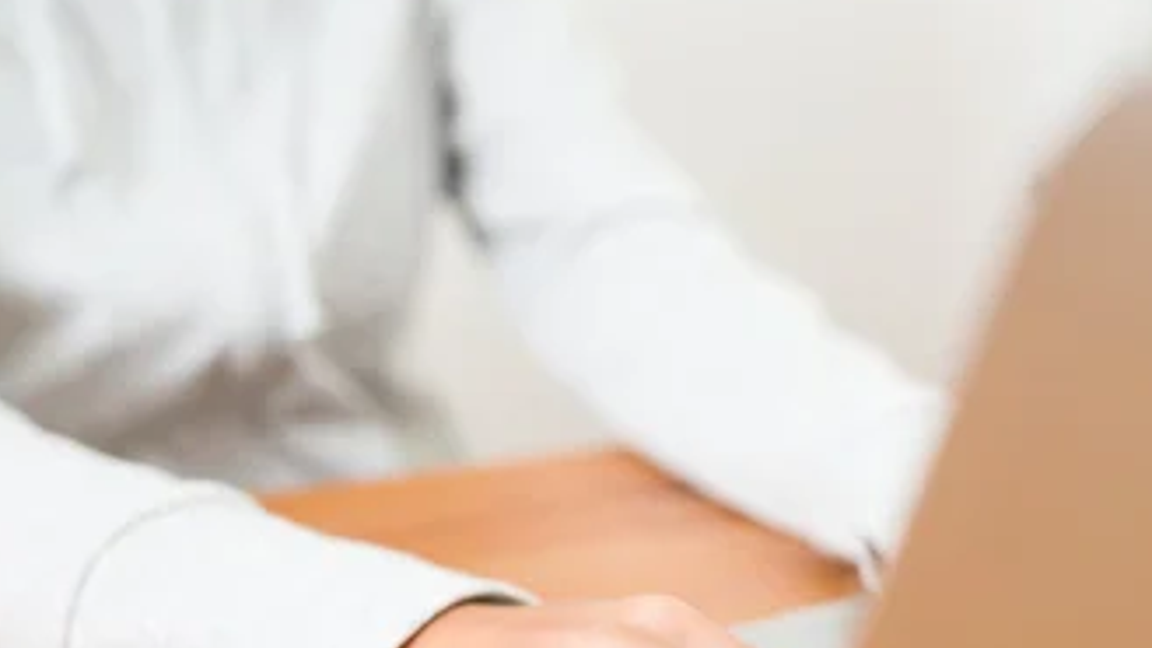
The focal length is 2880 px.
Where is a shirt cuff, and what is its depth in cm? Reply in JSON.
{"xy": [253, 632], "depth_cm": 79.9}
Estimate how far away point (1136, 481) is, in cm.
51.3
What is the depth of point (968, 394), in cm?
48.8
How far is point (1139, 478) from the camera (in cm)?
51.3
